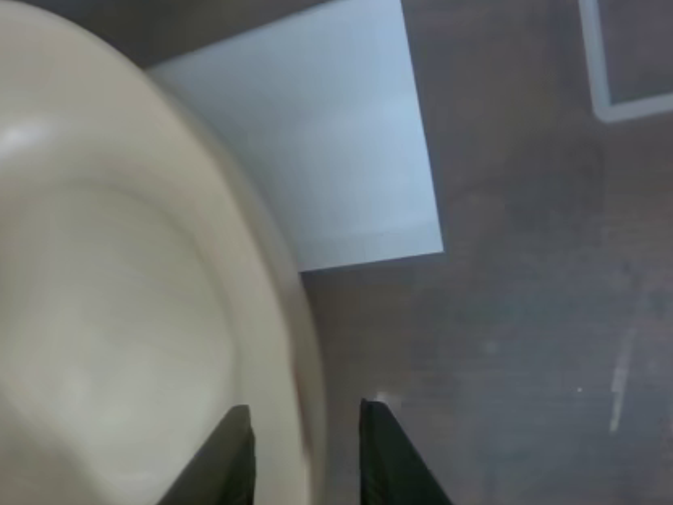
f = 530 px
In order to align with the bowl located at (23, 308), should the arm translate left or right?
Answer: left
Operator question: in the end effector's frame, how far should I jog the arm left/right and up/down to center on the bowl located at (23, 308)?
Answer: left: 104 mm, then down: 36 mm
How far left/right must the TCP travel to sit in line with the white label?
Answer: right: 6 mm
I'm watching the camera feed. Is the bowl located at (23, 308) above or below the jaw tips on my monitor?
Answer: above
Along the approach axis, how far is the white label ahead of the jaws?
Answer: 81 mm
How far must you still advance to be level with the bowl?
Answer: 100 mm
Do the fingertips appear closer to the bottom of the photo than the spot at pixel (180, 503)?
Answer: no
